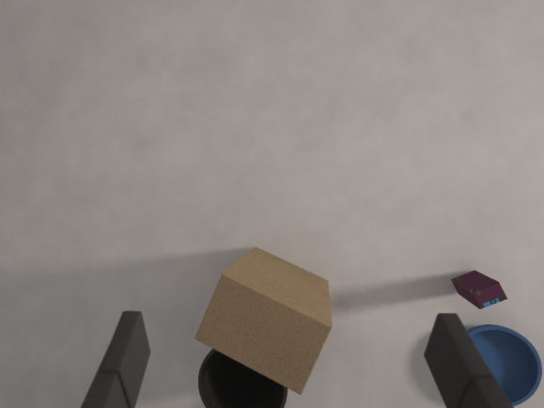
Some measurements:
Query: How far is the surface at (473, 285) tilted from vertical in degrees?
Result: Around 0 deg.
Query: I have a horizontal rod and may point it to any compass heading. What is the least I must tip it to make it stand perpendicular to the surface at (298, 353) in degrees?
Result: Around 90 deg.
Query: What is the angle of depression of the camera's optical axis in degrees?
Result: Around 83 deg.
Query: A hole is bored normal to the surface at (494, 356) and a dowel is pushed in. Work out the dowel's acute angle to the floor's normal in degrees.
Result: Around 0 deg.
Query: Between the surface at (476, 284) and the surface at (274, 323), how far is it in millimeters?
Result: Around 202 millimetres.
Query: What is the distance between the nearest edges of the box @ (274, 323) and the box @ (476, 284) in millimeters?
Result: Around 122 millimetres.
